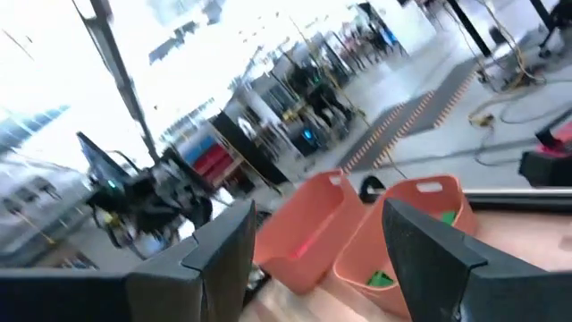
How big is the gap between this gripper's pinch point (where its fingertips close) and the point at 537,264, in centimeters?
34.8

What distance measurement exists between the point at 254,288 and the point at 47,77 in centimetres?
406.5

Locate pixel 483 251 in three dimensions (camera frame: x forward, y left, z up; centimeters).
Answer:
(6.5, -4.4, -2.0)

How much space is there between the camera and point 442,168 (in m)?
2.178

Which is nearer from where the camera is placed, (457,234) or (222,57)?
(457,234)

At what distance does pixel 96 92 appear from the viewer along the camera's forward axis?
3690 mm

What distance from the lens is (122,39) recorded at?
147.48 inches

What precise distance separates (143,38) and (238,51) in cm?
128.5

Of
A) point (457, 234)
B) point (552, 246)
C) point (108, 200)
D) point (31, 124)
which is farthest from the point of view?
point (31, 124)

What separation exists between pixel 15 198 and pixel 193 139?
2.200 metres

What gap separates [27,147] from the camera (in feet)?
11.478

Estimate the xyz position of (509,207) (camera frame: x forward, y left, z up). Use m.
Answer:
(0.392, -0.301, -0.062)

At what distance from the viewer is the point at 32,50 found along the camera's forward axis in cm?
322.4

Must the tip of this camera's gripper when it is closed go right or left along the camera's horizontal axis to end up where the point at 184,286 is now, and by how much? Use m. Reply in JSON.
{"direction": "left", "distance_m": 0.030}

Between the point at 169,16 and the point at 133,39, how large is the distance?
574 millimetres

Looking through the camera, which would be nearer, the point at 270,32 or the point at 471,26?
the point at 471,26

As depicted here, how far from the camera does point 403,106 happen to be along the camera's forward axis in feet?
12.670

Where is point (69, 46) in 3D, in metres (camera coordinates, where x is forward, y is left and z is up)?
(3.375, 2.597, 1.362)

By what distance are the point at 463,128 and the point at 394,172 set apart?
2.175ft

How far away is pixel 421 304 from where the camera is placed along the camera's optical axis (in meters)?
0.078

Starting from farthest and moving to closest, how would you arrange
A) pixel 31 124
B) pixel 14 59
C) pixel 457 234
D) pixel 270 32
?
pixel 270 32 → pixel 31 124 → pixel 14 59 → pixel 457 234

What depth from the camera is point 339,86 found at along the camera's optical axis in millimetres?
4680

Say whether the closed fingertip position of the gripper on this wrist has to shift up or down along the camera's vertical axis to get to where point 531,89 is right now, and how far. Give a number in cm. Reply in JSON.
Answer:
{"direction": "up", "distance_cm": 56.4}

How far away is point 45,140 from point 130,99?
1.151 meters

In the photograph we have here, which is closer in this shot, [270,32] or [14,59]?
[14,59]

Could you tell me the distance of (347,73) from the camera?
4.683 m

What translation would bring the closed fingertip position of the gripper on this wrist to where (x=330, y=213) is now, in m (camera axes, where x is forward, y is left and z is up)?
(0.667, -0.099, -0.117)
